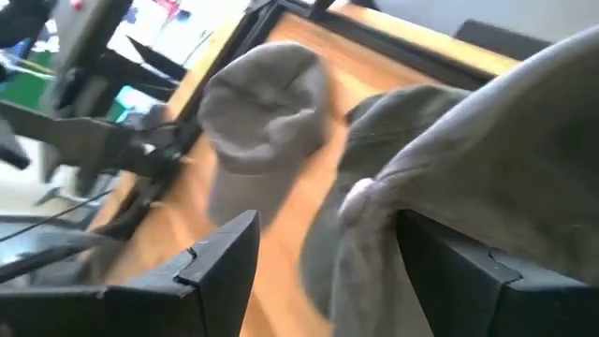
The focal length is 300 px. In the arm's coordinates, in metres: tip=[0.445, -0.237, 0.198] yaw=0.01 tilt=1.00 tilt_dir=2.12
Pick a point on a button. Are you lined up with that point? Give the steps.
Button: pixel (360, 202)
Spot straight below the gripper: (469, 274)
Gap right in the image ≈ 0.014 m (measured parallel to the ground, though from here the point appears left of the landing spot)
Gap up in the image ≈ 0.003 m
Image right, in the arm's axes = (cos(yaw), sin(yaw)) = (cos(0.01), sin(0.01)) = (1.000, 0.010)
Image up, in the arm's axes = (-sin(yaw), cos(yaw)) = (-0.010, 1.000)
Move = gap right × image right + gap up × image up = 0.014 × (1.000, 0.010) + 0.003 × (-0.010, 1.000) = (0.014, 0.003) m
New position = tip + move = (0.445, -0.237) + (0.014, 0.003) = (0.459, -0.234) m
Distance to move = √(0.014² + 0.003²) = 0.014 m
Lined up (within 0.02 m)? 0.014 < 0.02, so yes
